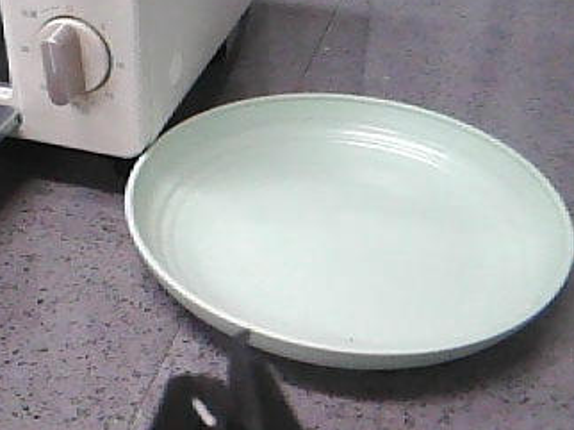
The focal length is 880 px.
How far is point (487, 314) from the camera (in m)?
0.36
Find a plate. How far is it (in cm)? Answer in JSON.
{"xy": [341, 229], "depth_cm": 41.5}
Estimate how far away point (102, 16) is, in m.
0.38
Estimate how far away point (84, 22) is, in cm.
38.3
